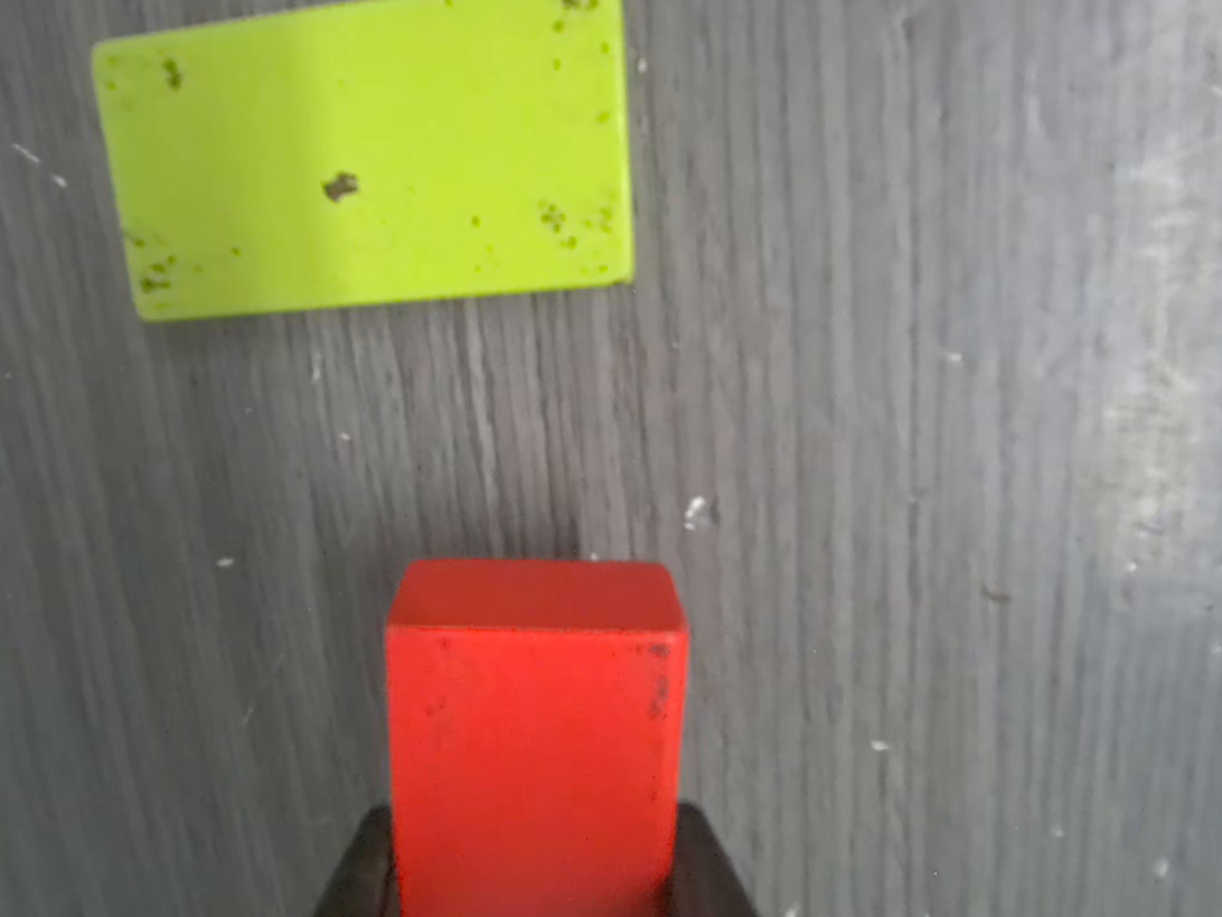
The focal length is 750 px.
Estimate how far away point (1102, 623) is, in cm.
9.2
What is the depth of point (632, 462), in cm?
9.7
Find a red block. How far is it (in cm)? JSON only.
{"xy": [532, 774], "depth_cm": 7.7}
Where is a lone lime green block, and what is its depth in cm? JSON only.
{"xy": [366, 142], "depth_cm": 8.0}
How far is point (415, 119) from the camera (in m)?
0.08
